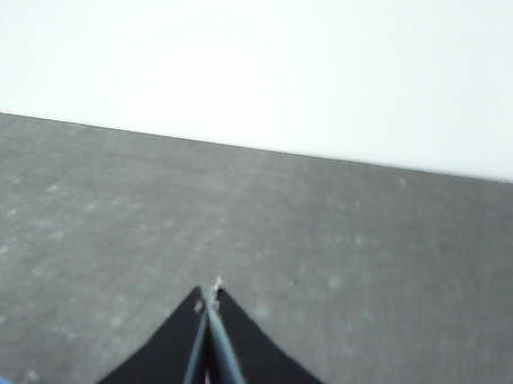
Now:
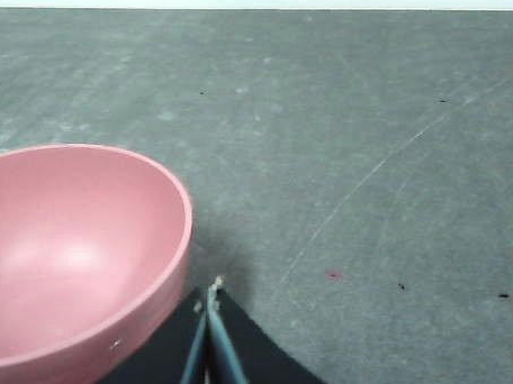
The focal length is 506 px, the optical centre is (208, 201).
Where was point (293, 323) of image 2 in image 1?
out of view
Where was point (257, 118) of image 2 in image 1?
[350, 330]
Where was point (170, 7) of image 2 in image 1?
[266, 146]
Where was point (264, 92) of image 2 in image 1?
[357, 290]
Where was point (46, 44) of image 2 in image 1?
[152, 189]
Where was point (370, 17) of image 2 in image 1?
[466, 187]
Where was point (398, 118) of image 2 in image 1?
[493, 354]
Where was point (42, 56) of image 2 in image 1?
[148, 207]
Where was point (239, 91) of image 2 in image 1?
[332, 285]
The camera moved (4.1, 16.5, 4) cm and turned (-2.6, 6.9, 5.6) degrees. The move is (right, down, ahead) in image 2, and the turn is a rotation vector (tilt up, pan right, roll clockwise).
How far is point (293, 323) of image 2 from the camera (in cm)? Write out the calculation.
Match in image 1: out of view, so can't triangulate
Estimated depth ≈ 27.1 cm
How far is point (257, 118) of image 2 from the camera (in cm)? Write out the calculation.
Match in image 1: (350, 330)
Lens distortion: small
With the camera's turn undone = (350, 330) rotated by (2.6, -6.9, -5.6) degrees = (295, 292)
Parallax in y = 292 - 118 = 174 px
Pixels from centre = 292 - 201 = 91 px
Depth = (focal length * move down - pixels from centre * move ahead) / parallax = (506 * 16.5 - 91 * 4) / 174 = (8349 - 364) / 174 = 7985 / 174 = 45.9 cm
